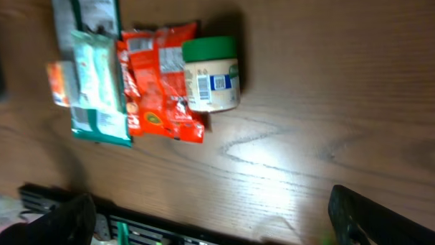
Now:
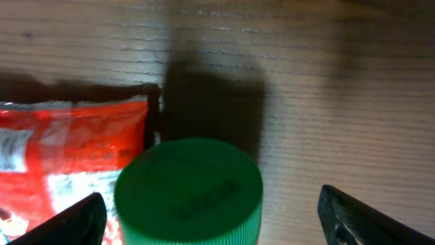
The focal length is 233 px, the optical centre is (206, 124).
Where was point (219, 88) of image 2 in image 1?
[223, 15]
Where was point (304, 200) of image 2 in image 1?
[270, 70]
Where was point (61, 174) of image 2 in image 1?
[163, 47]
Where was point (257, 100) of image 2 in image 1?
[238, 17]
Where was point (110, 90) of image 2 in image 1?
[183, 25]
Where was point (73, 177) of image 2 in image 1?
[167, 50]
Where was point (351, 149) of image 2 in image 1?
[283, 34]
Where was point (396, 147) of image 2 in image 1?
[303, 29]
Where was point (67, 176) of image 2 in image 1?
[165, 49]
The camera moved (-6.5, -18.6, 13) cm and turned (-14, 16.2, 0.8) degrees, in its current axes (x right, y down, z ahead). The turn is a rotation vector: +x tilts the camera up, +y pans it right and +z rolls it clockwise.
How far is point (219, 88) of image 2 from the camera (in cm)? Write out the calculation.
Same point in image 1: (223, 15)
Lens distortion: small
Corrected for the turn = (223, 15) rotated by (14, -16.2, -0.8) degrees = (151, -69)
Parallax in y = -69 - 88 = -157 px
Pixels from centre = -69 - 124 = -193 px
Depth = (focal length × move down - pixels from centre × move ahead) / parallax = (233 × (-18.6) - (-193) × 13) / (-157) = (-4333.8 - (-2509)) / (-157) = -1824.8 / (-157) = 11.6 cm
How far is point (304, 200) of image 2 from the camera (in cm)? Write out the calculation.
Same point in image 1: (270, 70)
Lens distortion: small
Corrected for the turn = (270, 70) rotated by (14, -16.2, -0.8) degrees = (204, 8)
Parallax in y = 8 - 200 = -192 px
Pixels from centre = 8 - 124 = -116 px
Depth = (focal length × move down - pixels from centre × move ahead) / parallax = (233 × (-18.6) - (-116) × 13) / (-192) = (-4333.8 - (-1508)) / (-192) = -2825.8 / (-192) = 14.7 cm
